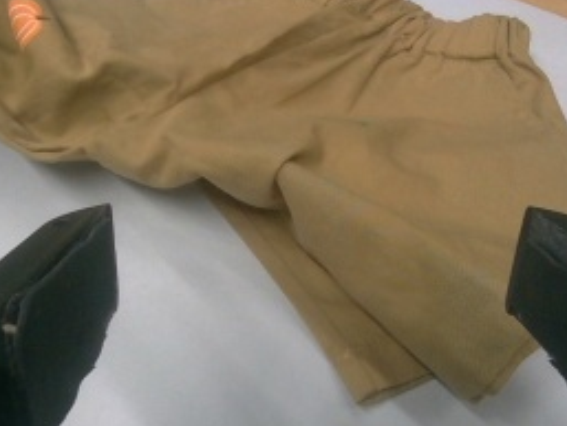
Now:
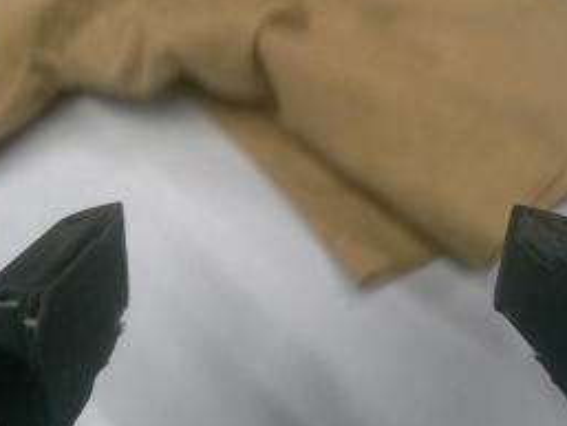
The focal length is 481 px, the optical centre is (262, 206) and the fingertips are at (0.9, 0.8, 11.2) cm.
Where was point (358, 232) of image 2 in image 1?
[360, 351]
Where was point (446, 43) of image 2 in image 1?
[446, 179]
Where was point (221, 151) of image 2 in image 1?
[235, 252]
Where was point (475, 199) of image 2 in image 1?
[470, 340]
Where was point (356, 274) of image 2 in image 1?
[357, 391]
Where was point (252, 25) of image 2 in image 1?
[274, 166]
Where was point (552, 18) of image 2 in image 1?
[544, 144]
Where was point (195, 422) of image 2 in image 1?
out of view
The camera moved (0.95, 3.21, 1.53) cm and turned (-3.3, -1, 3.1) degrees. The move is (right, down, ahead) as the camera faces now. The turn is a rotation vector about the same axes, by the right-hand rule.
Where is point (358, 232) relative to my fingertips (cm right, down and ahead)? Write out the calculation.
In image 1: (360, 351)
Lens distortion: small
Without the rotation = (360, 351) rotated by (3.3, 1, -3.1) degrees = (374, 316)
Parallax in y = 316 − 232 = 84 px
Pixels from centre = 316 − 206 = 110 px
Depth = (focal length × move down − pixels from centre × move ahead) / parallax = (481 × 3.21 − 110 × 1.53) / 84 = (1544.01 − 168.3) / 84 = 1375.71 / 84 = 16.4 cm
Right of the camera = (x − centre x) × depth / focal length = (358 − 262) × 16.4 / 481 = 3.3 cm
Down from the camera = (y − centre y) × depth / focal length = (232 − 206) × 16.4 / 481 = 0.9 cm
Offset = (right, down, depth) − fingertips = (3.3, 0.9, 16.4) − (0.9, 0.8, 11.2) = (2.4, 0.1, 5.2) cm
Between the fingers? no
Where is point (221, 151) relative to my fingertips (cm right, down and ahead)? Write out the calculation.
In image 1: (235, 252)
Lens distortion: small
Without the rotation = (235, 252) rotated by (3.3, 1, -3.1) degrees = (245, 225)
Parallax in y = 225 − 151 = 74 px
Pixels from centre = 225 − 206 = 19 px
Depth = (focal length × move down − pixels from centre × move ahead) / parallax = (481 × 3.21 − 19 × 1.53) / 74 = (1544.01 − 29.07) / 74 = 1514.94 / 74 = 20.5 cm
Right of the camera = (x − centre x) × depth / focal length = (221 − 262) × 20.5 / 481 = -1.7 cm
Down from the camera = (y − centre y) × depth / focal length = (151 − 206) × 20.5 / 481 = -2.3 cm
Offset = (right, down, depth) − fingertips = (-1.7, -2.3, 20.5) − (0.9, 0.8, 11.2) = (-2.6, -3.1, 9.3) cm
Between the fingers? no
